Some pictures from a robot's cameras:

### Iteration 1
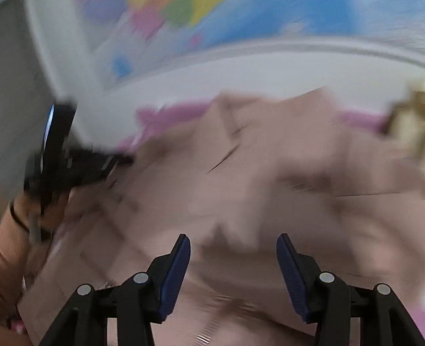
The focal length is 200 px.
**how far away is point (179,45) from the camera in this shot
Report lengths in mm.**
Approx. 351 mm

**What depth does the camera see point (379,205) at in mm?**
Approx. 134 mm

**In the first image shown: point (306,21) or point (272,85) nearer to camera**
Point (306,21)


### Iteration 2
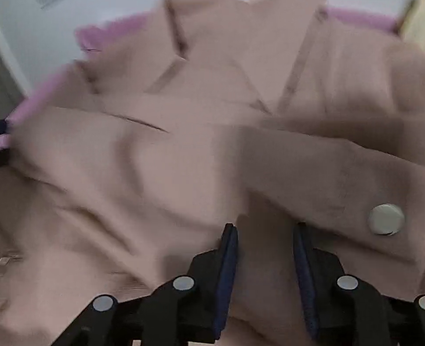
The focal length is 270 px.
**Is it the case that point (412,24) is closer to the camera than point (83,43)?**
Yes

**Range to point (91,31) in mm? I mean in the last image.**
Approx. 516 mm


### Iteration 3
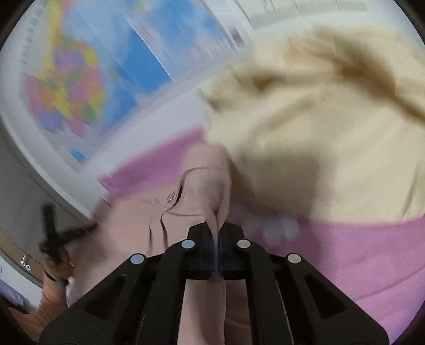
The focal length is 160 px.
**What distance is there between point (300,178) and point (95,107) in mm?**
Approx. 494 mm

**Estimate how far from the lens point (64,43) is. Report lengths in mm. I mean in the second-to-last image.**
Approx. 633 mm

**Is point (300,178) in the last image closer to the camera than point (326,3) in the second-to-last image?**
Yes

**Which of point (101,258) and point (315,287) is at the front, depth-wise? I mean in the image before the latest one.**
Point (315,287)

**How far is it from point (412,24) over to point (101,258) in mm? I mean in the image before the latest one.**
Approx. 298 mm

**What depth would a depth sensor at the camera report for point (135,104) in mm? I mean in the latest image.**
Approx. 329 mm

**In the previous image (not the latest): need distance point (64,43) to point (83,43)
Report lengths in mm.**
Approx. 140 mm

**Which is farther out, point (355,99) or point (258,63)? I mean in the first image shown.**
Point (258,63)

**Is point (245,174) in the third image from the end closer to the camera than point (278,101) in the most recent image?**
No

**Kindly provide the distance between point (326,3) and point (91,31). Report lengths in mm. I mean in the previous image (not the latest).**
Approx. 511 mm

